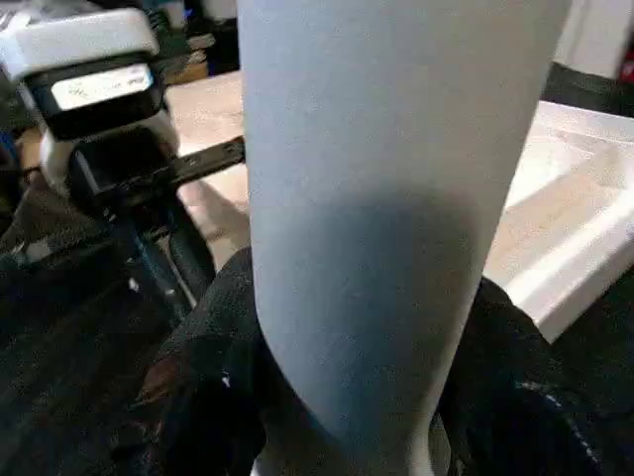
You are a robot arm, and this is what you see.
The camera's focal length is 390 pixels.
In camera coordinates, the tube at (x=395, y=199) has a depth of 5 cm.
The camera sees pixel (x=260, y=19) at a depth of 5 cm.
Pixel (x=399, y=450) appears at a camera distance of 7 cm.
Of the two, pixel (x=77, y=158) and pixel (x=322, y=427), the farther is pixel (x=77, y=158).
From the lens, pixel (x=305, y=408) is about 7 cm away.
